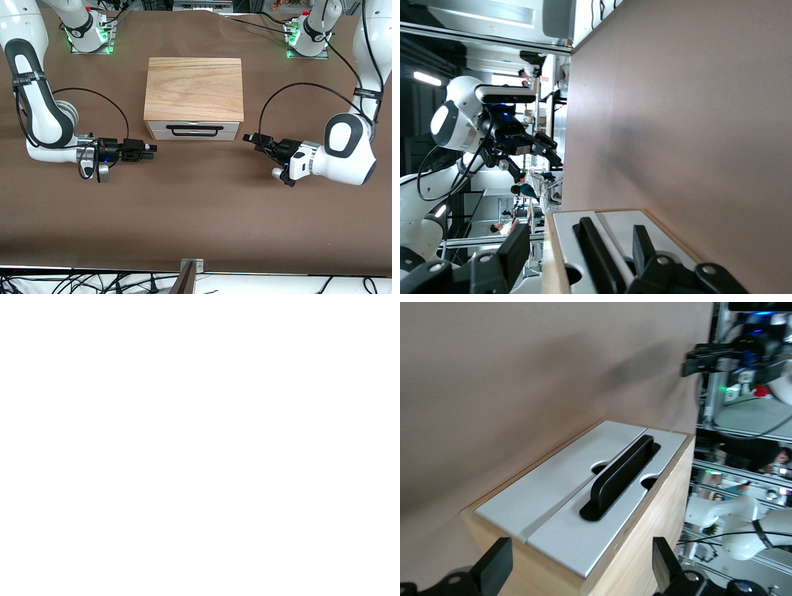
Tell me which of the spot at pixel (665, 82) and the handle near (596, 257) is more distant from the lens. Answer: spot at pixel (665, 82)
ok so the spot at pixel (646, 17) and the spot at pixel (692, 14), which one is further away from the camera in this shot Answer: spot at pixel (646, 17)
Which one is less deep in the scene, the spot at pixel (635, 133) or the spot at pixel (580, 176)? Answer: spot at pixel (635, 133)
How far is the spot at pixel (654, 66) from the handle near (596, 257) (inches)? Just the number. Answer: 14.7
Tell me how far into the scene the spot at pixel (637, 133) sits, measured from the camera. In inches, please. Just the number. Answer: 21.3
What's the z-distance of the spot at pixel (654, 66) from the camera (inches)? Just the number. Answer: 18.9
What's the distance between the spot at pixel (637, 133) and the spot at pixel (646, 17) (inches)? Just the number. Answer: 10.1
